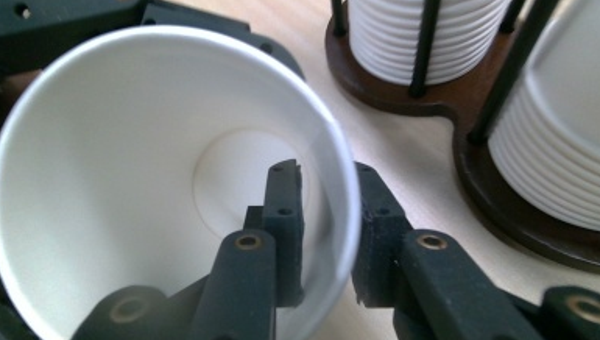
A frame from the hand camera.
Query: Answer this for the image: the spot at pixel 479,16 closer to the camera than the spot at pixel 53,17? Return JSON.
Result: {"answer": false}
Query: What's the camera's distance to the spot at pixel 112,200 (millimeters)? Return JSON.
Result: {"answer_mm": 83}
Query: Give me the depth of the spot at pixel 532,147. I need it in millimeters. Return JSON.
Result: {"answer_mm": 125}
